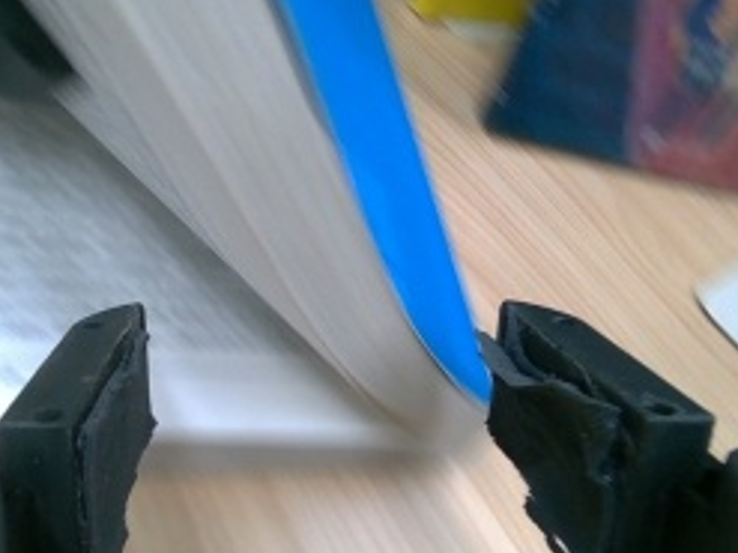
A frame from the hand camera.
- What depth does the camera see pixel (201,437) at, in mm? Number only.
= 151
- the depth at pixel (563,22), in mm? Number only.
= 259
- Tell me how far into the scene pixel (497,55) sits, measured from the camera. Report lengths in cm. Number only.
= 32.7
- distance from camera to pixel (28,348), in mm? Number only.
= 145
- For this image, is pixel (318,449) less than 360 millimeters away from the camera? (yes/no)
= Yes
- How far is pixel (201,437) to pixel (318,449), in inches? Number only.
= 1.2
